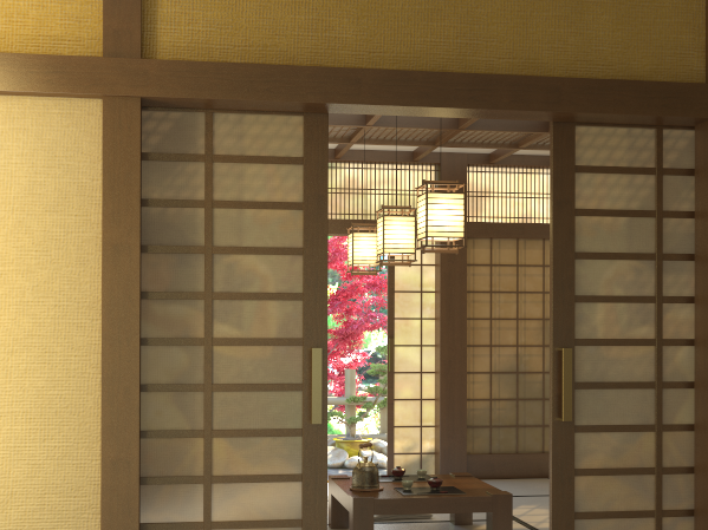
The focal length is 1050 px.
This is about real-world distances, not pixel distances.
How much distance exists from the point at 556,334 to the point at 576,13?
1.30 metres

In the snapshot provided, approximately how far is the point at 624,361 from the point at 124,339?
2.05 meters

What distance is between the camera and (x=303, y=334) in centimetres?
415

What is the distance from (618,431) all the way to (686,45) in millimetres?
1616

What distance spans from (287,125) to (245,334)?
85 centimetres

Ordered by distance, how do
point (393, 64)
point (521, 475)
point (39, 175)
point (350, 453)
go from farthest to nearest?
point (350, 453), point (521, 475), point (393, 64), point (39, 175)

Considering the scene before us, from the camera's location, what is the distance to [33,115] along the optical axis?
3.91m

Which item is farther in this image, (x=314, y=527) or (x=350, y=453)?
(x=350, y=453)

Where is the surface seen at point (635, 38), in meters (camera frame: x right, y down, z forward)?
(1.14, -0.92, 4.34)

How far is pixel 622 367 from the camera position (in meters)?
4.38

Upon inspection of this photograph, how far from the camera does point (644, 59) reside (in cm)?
434

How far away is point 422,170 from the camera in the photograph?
969cm

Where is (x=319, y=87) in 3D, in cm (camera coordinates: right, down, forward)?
(-13, -67, 403)

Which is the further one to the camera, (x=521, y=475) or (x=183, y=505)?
(x=521, y=475)

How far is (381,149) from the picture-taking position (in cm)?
950

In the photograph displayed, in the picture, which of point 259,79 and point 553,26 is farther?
point 553,26

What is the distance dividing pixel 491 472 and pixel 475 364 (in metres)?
1.01

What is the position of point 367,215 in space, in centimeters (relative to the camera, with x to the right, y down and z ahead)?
(12, -45, 957)

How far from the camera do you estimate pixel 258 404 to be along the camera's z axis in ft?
13.5

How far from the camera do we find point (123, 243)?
3886 millimetres

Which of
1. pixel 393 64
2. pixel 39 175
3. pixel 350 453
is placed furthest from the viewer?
pixel 350 453

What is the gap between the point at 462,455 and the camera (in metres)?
9.49

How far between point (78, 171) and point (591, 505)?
246 cm
